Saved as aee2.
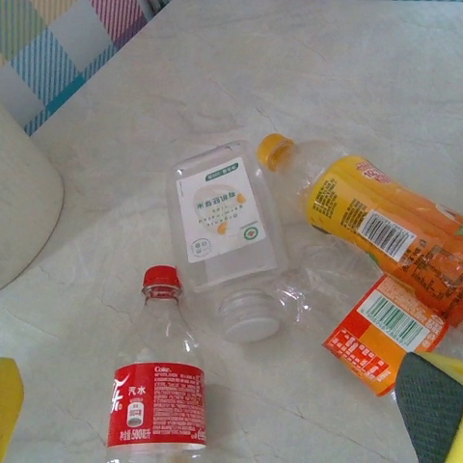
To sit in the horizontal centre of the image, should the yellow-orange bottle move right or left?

left

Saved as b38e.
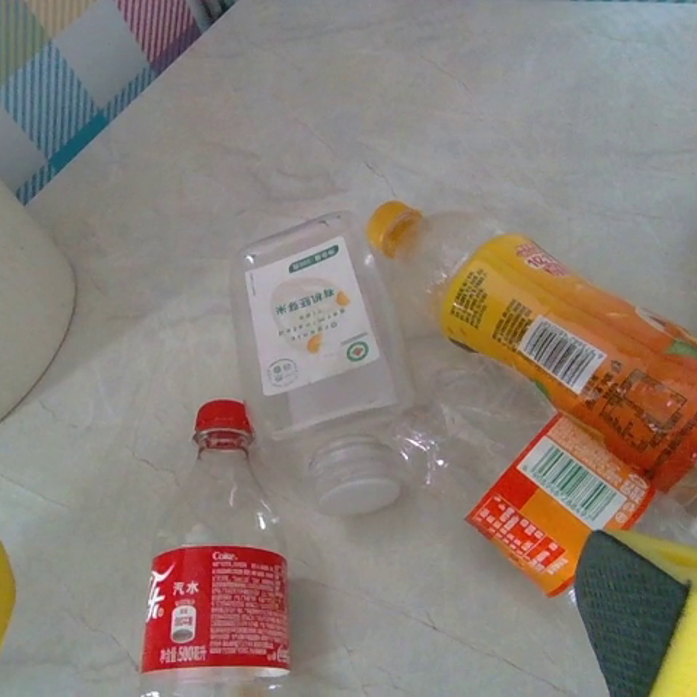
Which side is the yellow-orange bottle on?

right

